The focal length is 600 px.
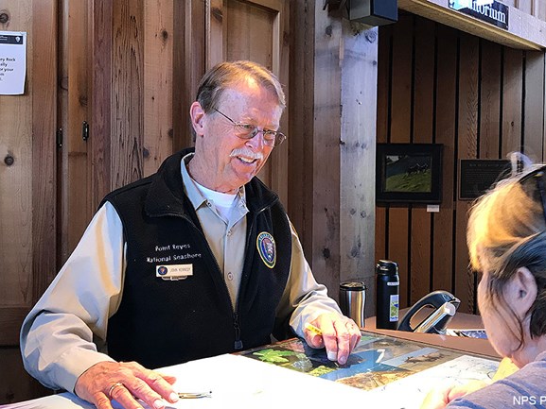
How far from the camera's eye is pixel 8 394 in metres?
2.38

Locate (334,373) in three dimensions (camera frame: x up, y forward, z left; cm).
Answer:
(-42, 150, -15)

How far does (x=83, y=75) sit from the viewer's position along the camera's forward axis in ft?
7.91

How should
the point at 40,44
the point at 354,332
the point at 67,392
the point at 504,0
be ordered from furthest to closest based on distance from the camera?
1. the point at 504,0
2. the point at 40,44
3. the point at 354,332
4. the point at 67,392

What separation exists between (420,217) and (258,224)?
393 centimetres

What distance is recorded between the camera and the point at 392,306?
2.33 metres

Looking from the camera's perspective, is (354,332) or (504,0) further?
(504,0)

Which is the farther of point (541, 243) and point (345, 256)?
point (345, 256)

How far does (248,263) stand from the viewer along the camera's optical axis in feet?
6.61

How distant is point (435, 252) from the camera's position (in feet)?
18.8

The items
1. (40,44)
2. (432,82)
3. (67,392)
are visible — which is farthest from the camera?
(432,82)

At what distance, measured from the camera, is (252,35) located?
9.81ft

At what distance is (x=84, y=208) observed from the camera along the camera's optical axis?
2.42 metres

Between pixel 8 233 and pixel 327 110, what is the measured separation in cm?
170

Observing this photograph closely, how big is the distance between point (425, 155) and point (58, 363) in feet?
15.5

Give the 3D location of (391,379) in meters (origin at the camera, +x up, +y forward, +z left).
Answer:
(-0.42, 1.43, -0.28)

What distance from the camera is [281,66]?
10.4 ft

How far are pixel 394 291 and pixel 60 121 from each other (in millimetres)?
1487

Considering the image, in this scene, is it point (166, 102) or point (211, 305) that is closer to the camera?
point (211, 305)

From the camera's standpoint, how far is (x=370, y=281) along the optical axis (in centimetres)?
349

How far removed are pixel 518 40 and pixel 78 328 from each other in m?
4.38

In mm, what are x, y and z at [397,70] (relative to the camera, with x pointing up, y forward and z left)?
(1300, 5814, -1209)

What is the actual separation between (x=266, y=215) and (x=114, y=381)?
101cm
